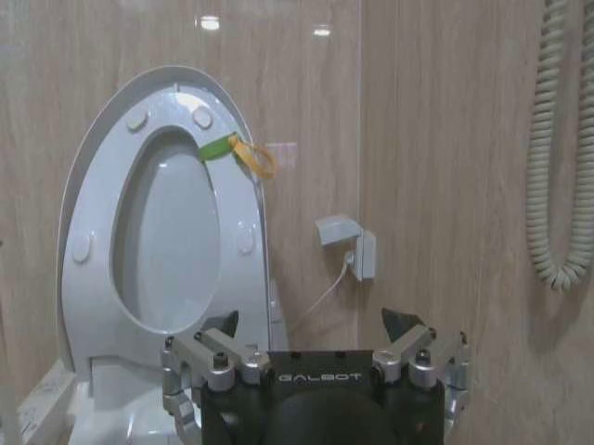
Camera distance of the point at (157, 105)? approximately 24.5in
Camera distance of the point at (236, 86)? approximately 34.9in
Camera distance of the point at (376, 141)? approximately 31.2in
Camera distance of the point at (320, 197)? approximately 37.0in
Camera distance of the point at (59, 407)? approximately 22.2in
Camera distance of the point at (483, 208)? approximately 15.8in
